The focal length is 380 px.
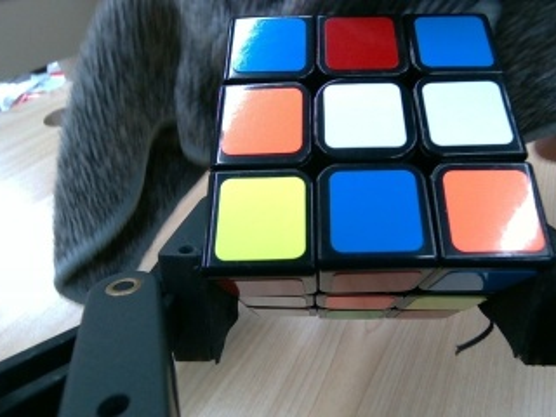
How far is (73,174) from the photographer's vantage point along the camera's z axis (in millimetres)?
131

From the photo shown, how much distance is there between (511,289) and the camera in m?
0.076

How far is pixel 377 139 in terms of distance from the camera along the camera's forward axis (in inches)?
2.95

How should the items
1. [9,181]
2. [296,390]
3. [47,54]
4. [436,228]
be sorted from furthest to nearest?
[47,54] → [9,181] → [296,390] → [436,228]

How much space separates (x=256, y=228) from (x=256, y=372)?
142 millimetres

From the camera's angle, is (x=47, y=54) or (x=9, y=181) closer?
(x=9, y=181)

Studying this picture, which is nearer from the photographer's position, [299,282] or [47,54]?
[299,282]

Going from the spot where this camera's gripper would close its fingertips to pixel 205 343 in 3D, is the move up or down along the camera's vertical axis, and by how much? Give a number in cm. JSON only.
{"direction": "down", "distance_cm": 2.1}

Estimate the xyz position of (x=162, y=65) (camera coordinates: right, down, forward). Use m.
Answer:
(-0.037, -0.046, 0.125)

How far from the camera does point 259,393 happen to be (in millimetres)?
182

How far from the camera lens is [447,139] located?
72mm

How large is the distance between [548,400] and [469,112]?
162 mm

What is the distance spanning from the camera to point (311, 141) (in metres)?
0.077

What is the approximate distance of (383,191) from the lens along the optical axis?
7.0 cm

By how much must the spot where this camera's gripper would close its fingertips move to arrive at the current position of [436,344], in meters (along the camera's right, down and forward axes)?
(0.062, 0.063, 0.076)

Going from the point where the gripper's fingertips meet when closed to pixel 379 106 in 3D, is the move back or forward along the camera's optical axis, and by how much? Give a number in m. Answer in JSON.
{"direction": "back", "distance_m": 0.034}

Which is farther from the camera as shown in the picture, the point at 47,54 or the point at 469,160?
the point at 47,54

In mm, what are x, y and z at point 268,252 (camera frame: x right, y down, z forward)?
(-2, 8, 69)

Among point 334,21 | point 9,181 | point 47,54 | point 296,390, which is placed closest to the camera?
point 334,21

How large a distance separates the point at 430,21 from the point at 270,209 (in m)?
0.058

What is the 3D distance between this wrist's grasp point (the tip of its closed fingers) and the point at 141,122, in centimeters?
7.9

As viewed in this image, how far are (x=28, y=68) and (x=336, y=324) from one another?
1.802 meters

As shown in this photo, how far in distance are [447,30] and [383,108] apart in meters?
0.026

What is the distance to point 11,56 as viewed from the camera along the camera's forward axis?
1509mm

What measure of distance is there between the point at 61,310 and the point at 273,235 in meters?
0.212

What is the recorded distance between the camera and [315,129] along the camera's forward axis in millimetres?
78

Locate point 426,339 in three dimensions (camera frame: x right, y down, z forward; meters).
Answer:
(0.078, 0.069, 0.191)
